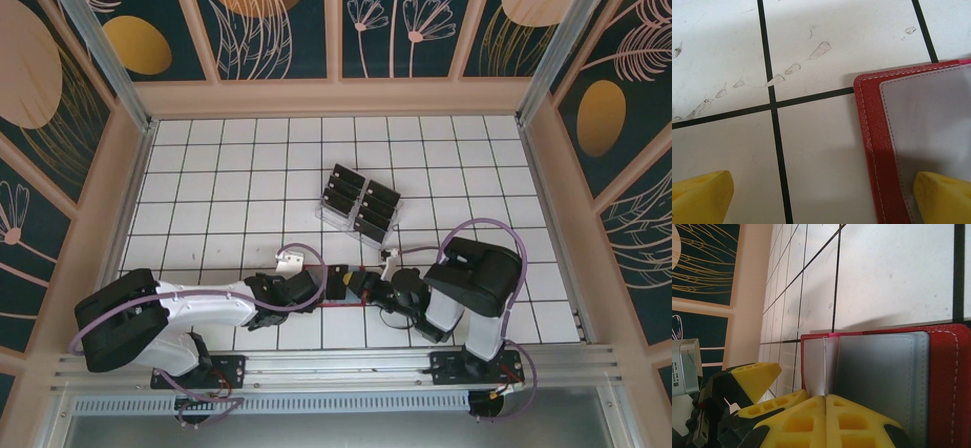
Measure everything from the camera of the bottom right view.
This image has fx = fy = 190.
* **the card holder at (947,378) offset from gripper (L/R):** right: 4.4cm
* **the card holder at (947,378) depth from viewpoint:** 6.6cm
